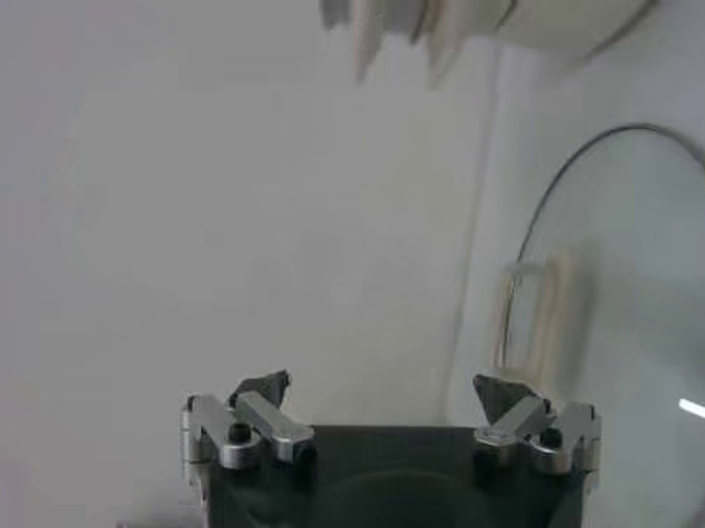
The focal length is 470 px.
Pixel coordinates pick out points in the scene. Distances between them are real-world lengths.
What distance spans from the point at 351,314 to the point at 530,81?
1.228 ft

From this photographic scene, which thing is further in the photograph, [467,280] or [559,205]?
[467,280]

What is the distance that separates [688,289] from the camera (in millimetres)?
248

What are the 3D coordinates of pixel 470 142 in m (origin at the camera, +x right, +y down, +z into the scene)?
(0.164, -0.168, 0.652)

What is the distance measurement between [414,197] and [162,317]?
1.308 feet

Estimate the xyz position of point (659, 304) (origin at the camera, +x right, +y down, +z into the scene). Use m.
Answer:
(0.180, 0.024, 0.269)

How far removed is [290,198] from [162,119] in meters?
0.209

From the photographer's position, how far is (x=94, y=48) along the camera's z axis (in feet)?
2.146

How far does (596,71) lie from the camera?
358mm

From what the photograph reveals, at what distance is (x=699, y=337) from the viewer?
23.8cm

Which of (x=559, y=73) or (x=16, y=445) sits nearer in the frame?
(x=559, y=73)

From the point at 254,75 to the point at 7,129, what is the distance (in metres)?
0.354

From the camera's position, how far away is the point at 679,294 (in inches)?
10.03

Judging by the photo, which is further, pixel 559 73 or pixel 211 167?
pixel 211 167

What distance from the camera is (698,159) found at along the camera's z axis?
246 millimetres

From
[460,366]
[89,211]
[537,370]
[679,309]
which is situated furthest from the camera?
[89,211]

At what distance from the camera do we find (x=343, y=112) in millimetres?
657

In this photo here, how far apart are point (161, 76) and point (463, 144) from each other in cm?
42.8

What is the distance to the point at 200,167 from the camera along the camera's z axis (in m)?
0.668

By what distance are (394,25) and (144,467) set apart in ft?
2.251

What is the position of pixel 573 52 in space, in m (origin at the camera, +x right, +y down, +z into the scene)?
(0.169, -0.162, 0.355)

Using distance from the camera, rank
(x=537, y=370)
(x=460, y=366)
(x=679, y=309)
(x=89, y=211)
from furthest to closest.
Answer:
1. (x=89, y=211)
2. (x=460, y=366)
3. (x=537, y=370)
4. (x=679, y=309)

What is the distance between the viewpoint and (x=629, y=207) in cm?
30.5
